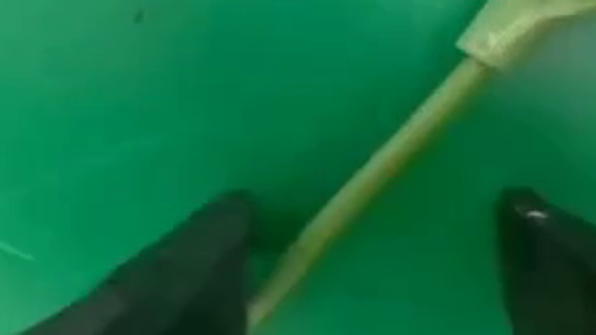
- the spot at pixel (385, 314) distance from lens (centimetres): 11.9
- the spot at pixel (458, 122) depth estimate (centimetres): 11.1
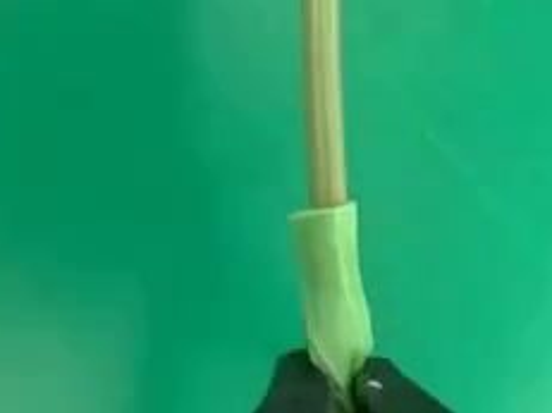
- the spot at pixel (53, 177) distance from lens (centimetres): 13.9
- the spot at pixel (345, 383) depth estimate (centimetres): 9.6
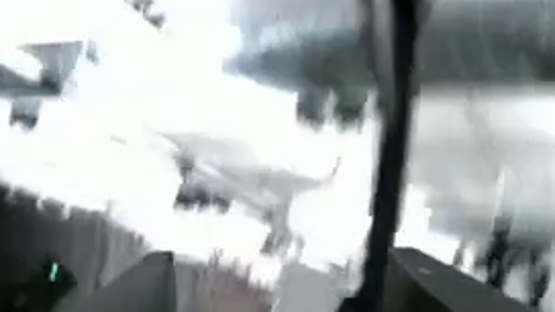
- the spot at pixel (535, 66) distance from lens (centimetres): 323.4
- the spot at pixel (13, 3) depth estimate (centimetres): 364.2
